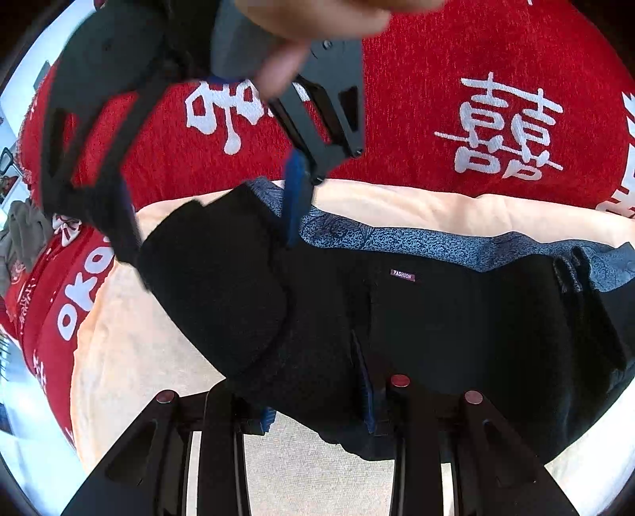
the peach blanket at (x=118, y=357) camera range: 20 centimeters
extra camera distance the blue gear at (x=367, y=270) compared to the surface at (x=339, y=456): No blue gear in view
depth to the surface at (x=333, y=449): 16 centimeters
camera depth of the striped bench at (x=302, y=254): Can't see any striped bench
